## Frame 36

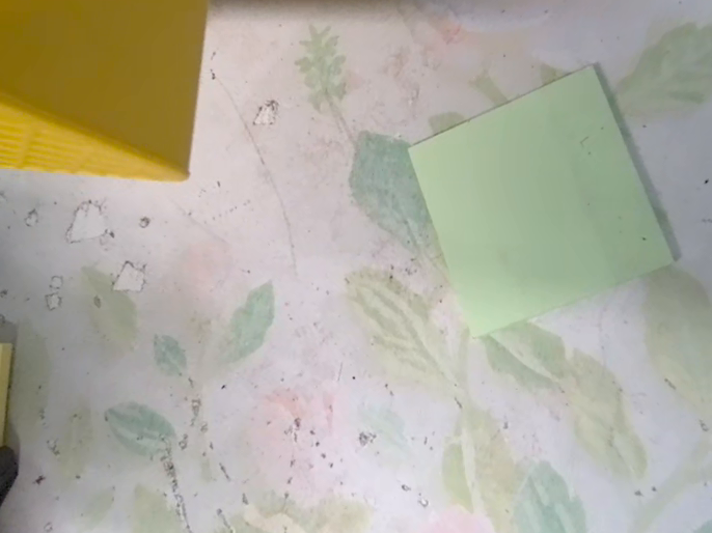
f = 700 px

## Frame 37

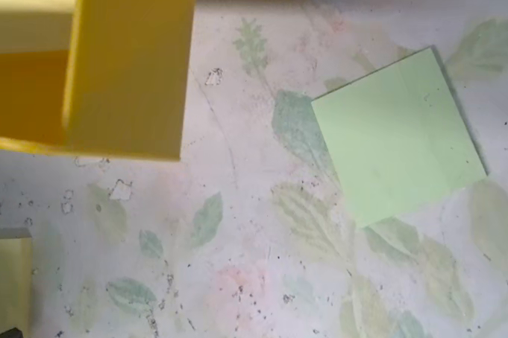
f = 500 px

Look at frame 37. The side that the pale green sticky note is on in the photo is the right.
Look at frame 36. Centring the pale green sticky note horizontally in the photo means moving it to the left.
